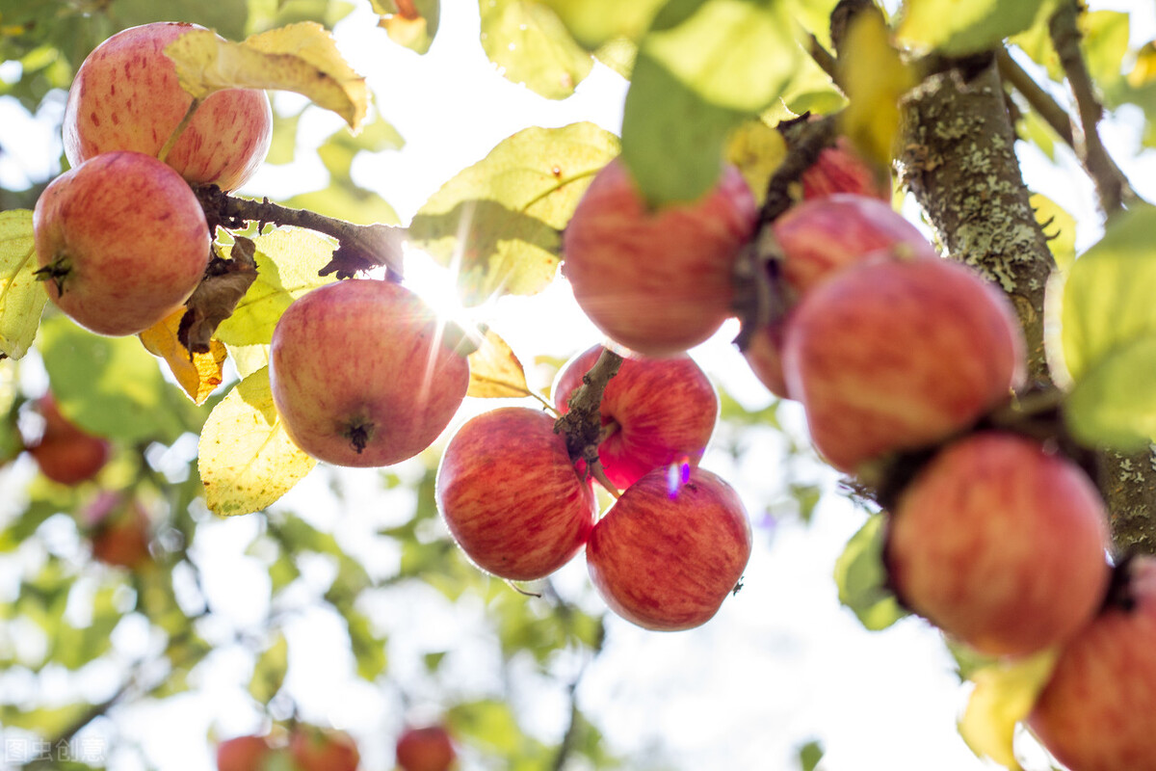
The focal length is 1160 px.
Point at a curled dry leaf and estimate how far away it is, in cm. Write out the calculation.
Position in the image: (273, 66)
Edges: (164, 50), (363, 80)
Size in the image = sqrt((363 - 164)**2 + (80 - 50)**2) = 201 px
True size ~ 7.6 cm
Depth = focal length * true size / size in the image = 1160 * 7.6 / 201 = 43.9 cm
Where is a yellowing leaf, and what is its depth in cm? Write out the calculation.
Position in the image: (511, 208)
Edges: (444, 264), (599, 127)
Size in the image = sqrt((599 - 444)**2 + (264 - 127)**2) = 207 px
True size ~ 7.9 cm
Depth = focal length * true size / size in the image = 1160 * 7.9 / 207 = 44.3 cm
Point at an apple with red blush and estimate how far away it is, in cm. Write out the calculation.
Position in the image: (1001, 545)
Edges: (913, 480), (1091, 616)
Size in the image = sqrt((1091 - 913)**2 + (616 - 480)**2) = 224 px
True size ~ 5.6 cm
Depth = focal length * true size / size in the image = 1160 * 5.6 / 224 = 29.0 cm
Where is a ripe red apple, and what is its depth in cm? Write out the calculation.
Position in the image: (898, 357)
Edges: (790, 393), (1013, 317)
Size in the image = sqrt((1013 - 790)**2 + (393 - 317)**2) = 236 px
True size ~ 6.0 cm
Depth = focal length * true size / size in the image = 1160 * 6.0 / 236 = 29.5 cm
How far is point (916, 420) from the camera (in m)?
0.29
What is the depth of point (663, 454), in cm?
58.0
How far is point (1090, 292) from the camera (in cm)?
32.3
